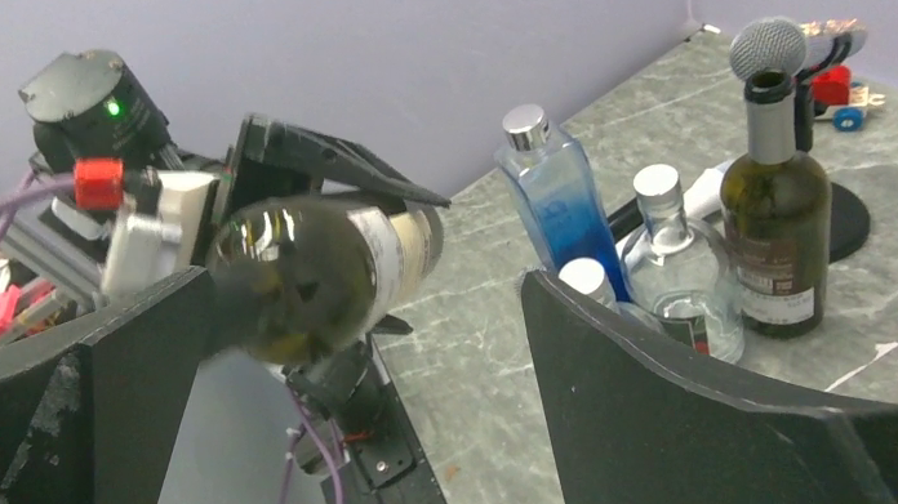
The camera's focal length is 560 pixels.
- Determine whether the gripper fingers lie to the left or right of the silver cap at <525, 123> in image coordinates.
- left
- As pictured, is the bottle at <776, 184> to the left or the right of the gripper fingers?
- right
